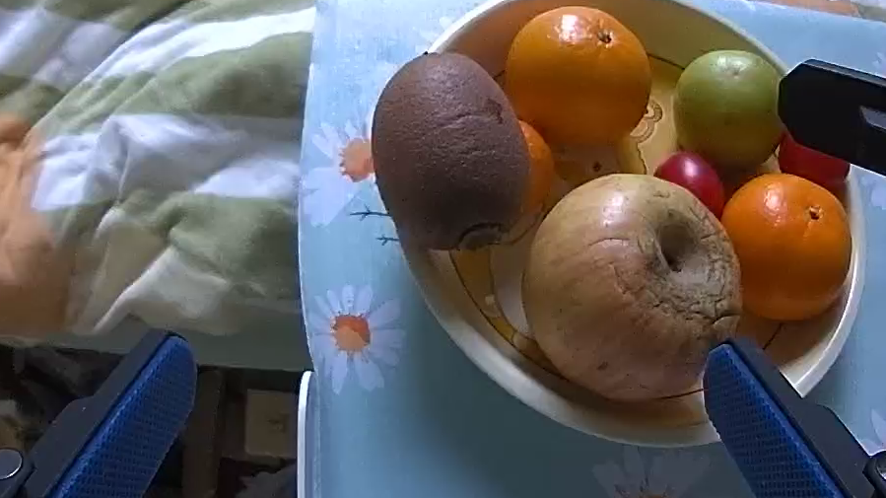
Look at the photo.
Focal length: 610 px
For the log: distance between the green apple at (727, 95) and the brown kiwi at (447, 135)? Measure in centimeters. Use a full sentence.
A straight line from the green apple at (727, 95) to the brown kiwi at (447, 135) would be 12.0 centimeters long.
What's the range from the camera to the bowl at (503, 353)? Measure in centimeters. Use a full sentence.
From the viewpoint of this photo, the bowl at (503, 353) is 18.3 centimeters away.
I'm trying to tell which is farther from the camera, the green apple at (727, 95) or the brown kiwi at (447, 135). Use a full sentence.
When the green apple at (727, 95) and the brown kiwi at (447, 135) are compared by camera distance, the farther is the green apple.
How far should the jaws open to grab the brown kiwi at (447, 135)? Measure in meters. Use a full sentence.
Edge to edge, the brown kiwi at (447, 135) spans 0.045 meters.
